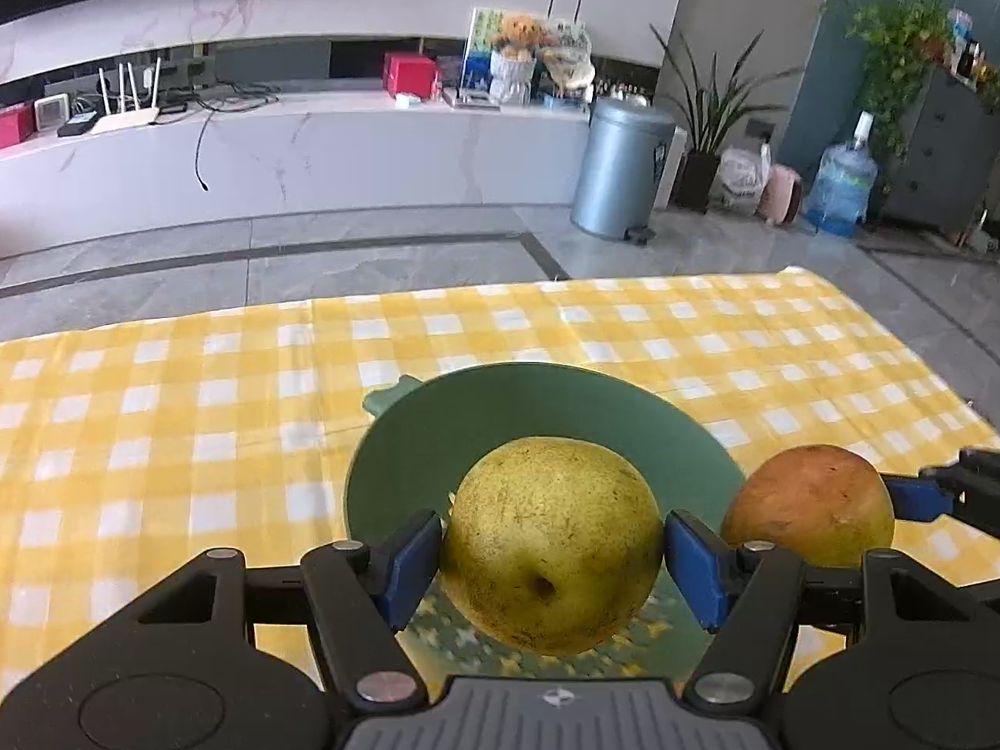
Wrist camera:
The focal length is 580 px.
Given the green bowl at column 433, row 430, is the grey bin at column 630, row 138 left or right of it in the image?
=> Right.
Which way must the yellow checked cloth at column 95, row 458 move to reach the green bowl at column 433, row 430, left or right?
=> Right.
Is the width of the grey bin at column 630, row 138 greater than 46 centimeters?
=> No.
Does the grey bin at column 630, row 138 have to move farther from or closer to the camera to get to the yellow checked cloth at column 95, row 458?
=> Closer.
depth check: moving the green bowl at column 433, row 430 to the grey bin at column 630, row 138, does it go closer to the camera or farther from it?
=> Farther.
